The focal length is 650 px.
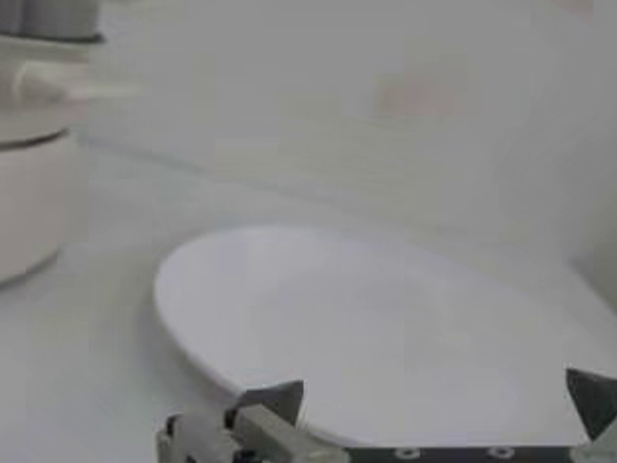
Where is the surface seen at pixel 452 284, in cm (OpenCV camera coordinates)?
(12.6, 4.6, 55.4)

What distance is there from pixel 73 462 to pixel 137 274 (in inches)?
8.02

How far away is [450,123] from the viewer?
29.55 inches

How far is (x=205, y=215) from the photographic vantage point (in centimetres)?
64.1

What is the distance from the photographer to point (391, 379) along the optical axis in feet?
1.322

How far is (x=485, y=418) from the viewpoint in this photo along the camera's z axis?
0.377m

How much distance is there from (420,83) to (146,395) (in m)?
0.515

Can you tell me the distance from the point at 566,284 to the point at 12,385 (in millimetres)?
551

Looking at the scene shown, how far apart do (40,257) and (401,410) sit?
0.803ft

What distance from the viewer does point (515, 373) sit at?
0.441 m

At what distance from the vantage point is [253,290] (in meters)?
0.475

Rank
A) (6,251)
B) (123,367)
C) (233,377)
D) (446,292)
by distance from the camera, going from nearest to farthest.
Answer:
(233,377)
(123,367)
(6,251)
(446,292)

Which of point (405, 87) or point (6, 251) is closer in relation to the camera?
point (6, 251)

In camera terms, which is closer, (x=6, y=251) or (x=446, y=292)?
(x=6, y=251)

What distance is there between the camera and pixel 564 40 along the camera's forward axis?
71.8 centimetres

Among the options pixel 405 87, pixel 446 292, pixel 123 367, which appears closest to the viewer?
pixel 123 367

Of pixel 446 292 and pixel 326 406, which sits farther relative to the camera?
pixel 446 292

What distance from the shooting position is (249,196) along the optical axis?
731 millimetres

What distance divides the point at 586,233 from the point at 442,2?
330 mm

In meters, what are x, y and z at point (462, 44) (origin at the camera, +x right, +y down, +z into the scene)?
(0.177, -0.214, 0.728)

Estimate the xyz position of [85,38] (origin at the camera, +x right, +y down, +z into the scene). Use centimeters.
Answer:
(-13.4, -11.8, 42.4)

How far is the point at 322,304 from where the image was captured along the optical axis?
0.488 m

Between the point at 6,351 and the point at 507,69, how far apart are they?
0.589 meters
